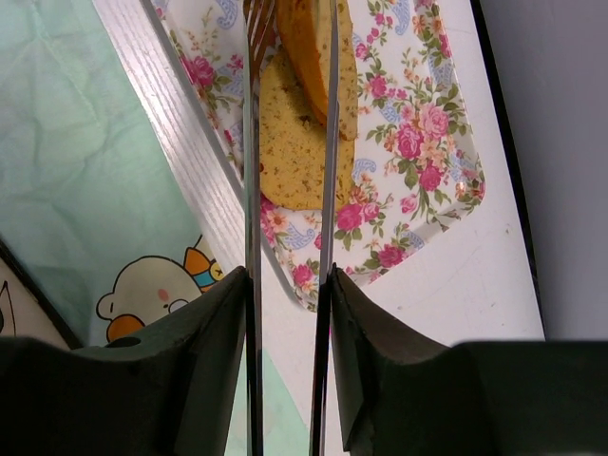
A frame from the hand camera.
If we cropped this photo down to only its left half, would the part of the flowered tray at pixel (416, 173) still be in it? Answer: no
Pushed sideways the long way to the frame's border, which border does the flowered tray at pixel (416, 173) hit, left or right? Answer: left
